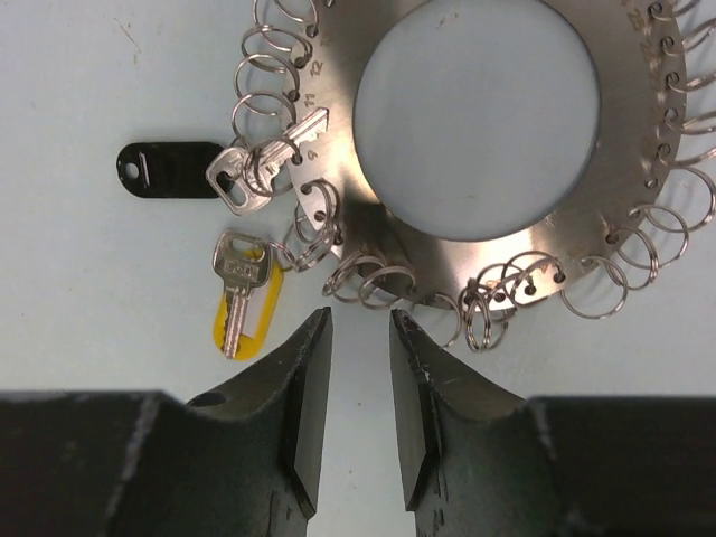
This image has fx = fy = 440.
The yellow-tagged key located at (242, 297) would vanish from the frame earliest under a pan in which direction, left or right?

right

If a right-to-left scan line sweeps across the photo, does it pass the gripper after or before the yellow-tagged key located at (242, 297)?

before

